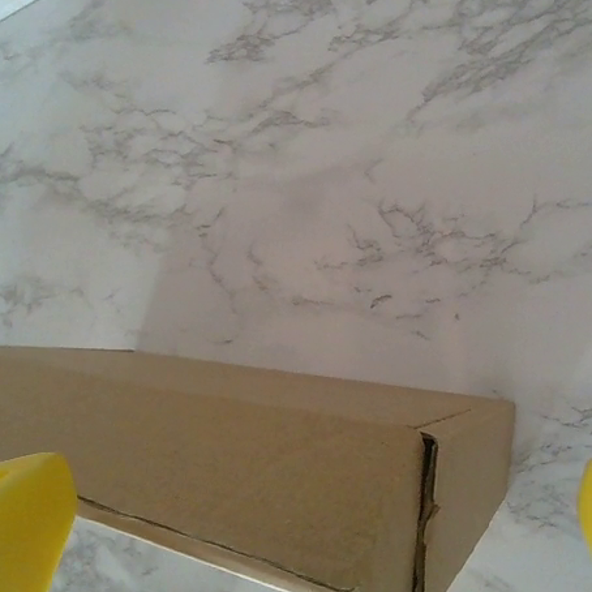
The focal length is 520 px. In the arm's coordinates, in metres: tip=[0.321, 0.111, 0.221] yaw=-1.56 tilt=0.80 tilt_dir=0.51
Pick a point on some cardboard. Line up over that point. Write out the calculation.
Cardboard: at (295, 481)
Going straight down, the gripper lands at: (405, 462)
Error right in the image ≈ -0.027 m
Error up in the image ≈ -0.006 m
Image right, in the arm's axes = (cos(yaw), sin(yaw)) = (cos(-1.56), sin(-1.56)) = (0.011, -1.000)
Image up, in the arm's axes = (-sin(yaw), cos(yaw)) = (1.000, 0.011)
Move = error right × image right + error up × image up = -0.027 × (0.011, -1.000) + (-0.006) × (1.000, 0.011) = (-0.006, 0.027) m
Target = tip + move = (0.321, 0.111) + (-0.006, 0.027) = (0.315, 0.138) m
Distance to move = √((-0.006)² + 0.027²) = 0.028 m
Lined up before the move (within 0.02 m)? 0.028 ≥ 0.02, so no
